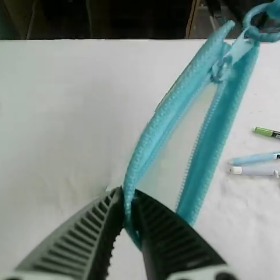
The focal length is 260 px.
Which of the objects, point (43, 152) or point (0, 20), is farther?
point (0, 20)

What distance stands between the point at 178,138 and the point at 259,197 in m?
0.138

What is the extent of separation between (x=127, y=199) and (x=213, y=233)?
241 millimetres

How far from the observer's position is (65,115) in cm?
43.4

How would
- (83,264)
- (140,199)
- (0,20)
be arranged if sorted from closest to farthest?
1. (83,264)
2. (140,199)
3. (0,20)

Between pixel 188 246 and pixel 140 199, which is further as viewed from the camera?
pixel 140 199

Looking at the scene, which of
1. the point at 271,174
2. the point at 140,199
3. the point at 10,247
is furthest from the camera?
the point at 271,174

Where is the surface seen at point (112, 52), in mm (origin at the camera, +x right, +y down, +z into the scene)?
(-55, -173, 520)

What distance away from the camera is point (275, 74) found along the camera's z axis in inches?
19.07

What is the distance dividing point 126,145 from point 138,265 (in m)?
0.168

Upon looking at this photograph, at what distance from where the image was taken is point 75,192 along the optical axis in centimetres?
36.0

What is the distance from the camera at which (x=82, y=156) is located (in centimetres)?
39.1

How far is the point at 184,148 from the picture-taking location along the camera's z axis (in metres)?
0.400

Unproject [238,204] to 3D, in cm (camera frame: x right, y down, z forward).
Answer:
(13.0, 8.6, 34.9)

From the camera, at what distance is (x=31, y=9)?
1310 millimetres

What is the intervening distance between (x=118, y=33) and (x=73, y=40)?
828mm

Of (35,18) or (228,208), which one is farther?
(35,18)

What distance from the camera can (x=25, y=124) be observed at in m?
0.424

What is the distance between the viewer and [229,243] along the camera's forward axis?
1.057 feet

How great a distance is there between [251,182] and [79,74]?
0.343 m

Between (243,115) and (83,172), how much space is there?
27.1 centimetres

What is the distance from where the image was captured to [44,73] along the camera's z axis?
0.487 metres

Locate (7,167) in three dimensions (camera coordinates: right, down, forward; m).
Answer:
(-0.192, 0.040, 0.381)
